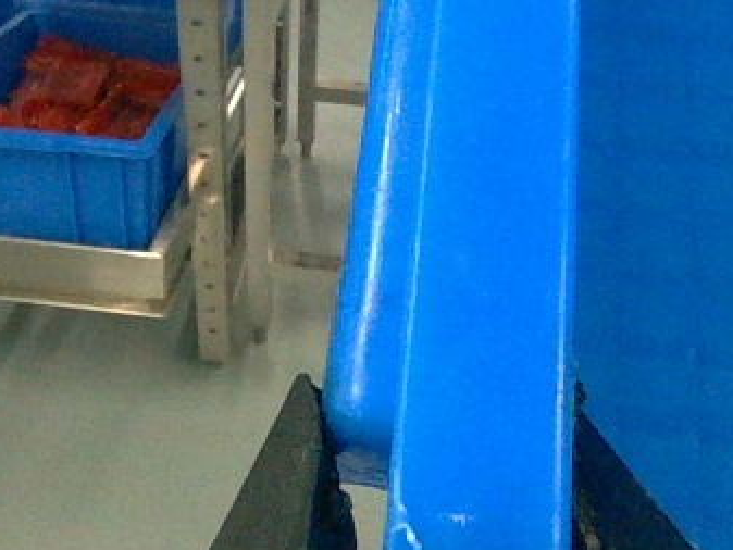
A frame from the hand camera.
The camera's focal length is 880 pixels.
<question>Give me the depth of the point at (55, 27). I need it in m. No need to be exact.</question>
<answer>Its depth is about 1.50m.</answer>
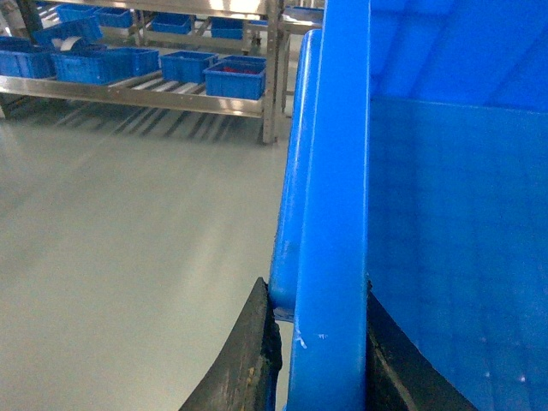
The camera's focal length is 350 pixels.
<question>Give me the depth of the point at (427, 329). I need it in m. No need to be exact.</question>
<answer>Its depth is about 0.22m.</answer>
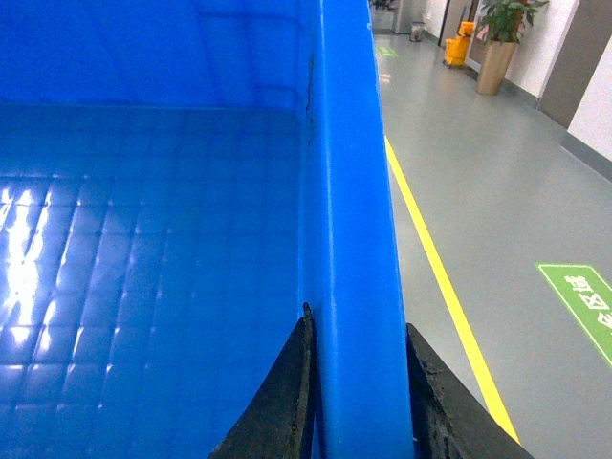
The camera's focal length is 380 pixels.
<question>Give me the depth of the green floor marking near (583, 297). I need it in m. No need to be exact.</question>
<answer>Its depth is about 1.67m.</answer>
